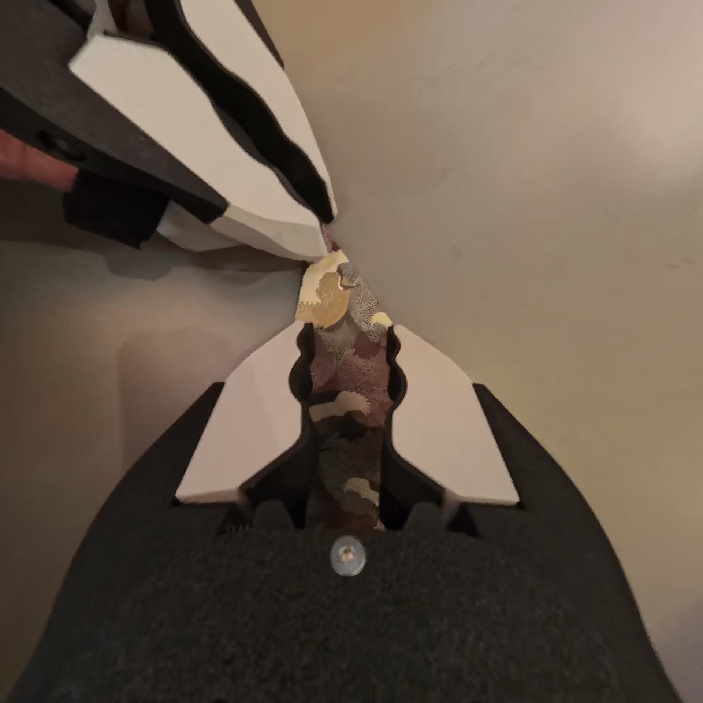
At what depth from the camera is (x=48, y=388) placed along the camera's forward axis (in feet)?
0.454

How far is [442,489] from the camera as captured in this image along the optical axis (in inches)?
2.50

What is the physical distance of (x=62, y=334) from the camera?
141mm

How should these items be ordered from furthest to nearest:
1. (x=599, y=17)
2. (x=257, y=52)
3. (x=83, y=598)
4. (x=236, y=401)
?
(x=599, y=17)
(x=257, y=52)
(x=236, y=401)
(x=83, y=598)

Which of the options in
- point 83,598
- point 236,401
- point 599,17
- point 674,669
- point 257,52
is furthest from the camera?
point 599,17

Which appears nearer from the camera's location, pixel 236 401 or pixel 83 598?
pixel 83 598

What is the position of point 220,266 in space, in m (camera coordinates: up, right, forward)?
(0.043, -0.066, 0.149)

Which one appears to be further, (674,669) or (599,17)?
(599,17)

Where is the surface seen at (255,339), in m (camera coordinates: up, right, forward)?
(0.006, -0.048, 0.146)

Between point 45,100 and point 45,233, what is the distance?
121 mm

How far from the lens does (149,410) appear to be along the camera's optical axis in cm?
14.0

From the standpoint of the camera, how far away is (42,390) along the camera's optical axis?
0.453 ft

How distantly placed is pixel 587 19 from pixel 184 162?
0.253 m

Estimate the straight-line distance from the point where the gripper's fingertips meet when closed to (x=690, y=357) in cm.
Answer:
18.1

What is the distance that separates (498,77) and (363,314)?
15.9cm

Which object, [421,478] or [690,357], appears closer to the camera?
[421,478]

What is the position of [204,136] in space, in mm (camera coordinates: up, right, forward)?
(64, -44, 88)

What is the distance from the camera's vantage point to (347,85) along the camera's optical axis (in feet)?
0.535

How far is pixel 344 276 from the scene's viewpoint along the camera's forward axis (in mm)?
152

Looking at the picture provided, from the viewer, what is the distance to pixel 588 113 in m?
0.169

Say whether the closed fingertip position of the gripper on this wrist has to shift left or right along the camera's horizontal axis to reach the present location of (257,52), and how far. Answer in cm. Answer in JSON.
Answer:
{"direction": "left", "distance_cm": 3.3}

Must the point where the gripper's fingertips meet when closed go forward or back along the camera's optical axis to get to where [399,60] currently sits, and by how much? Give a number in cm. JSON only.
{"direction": "forward", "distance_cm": 2.4}

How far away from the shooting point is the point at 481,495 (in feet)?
0.205

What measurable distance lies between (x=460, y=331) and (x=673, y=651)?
0.590 feet

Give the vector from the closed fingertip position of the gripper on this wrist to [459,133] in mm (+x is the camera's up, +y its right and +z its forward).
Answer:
(111, 61, 21)

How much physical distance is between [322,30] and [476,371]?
207 mm

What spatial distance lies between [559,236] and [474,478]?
0.512 feet
